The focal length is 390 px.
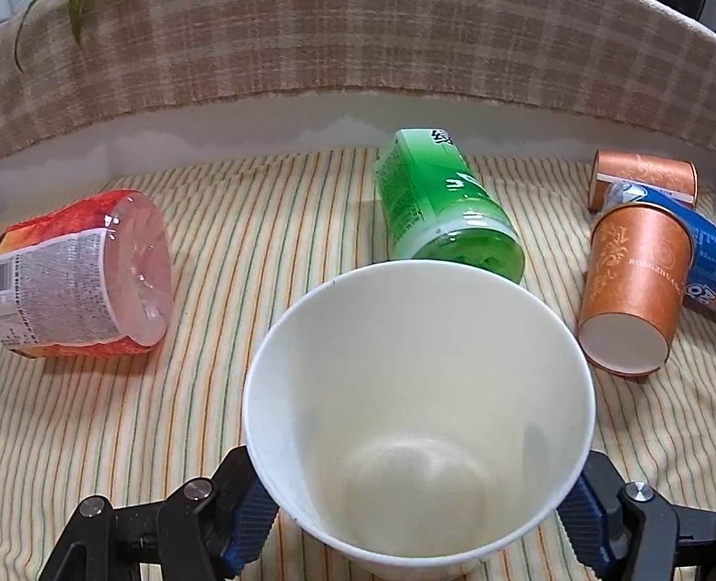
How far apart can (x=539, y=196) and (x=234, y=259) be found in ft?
0.777

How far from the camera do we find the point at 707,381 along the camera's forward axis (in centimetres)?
17.5

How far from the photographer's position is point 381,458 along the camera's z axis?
0.140m

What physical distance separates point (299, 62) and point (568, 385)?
27.5cm

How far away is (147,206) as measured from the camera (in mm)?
186

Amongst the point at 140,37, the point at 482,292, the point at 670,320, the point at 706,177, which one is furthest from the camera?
the point at 706,177

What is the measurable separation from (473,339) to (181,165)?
0.310 m

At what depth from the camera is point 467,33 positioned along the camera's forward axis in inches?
9.35

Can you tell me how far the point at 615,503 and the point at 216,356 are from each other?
7.30 inches

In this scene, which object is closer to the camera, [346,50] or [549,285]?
[549,285]

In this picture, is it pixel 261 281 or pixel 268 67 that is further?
pixel 268 67

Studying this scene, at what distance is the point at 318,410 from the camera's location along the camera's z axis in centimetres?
11.1

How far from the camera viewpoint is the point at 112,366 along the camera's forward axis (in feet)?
0.620

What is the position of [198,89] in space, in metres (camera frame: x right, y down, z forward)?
(-0.128, -0.155, 0.258)

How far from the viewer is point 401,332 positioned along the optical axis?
0.113 metres

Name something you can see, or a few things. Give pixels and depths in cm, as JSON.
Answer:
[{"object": "red container", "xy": [81, 277], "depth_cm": 14.0}, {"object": "checked backrest", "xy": [349, 35], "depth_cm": 24.0}, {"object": "white paper cup", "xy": [420, 417], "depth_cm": 13.4}]

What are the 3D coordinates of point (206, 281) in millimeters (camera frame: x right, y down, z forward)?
(-93, -6, 228)

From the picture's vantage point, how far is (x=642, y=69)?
0.781 ft
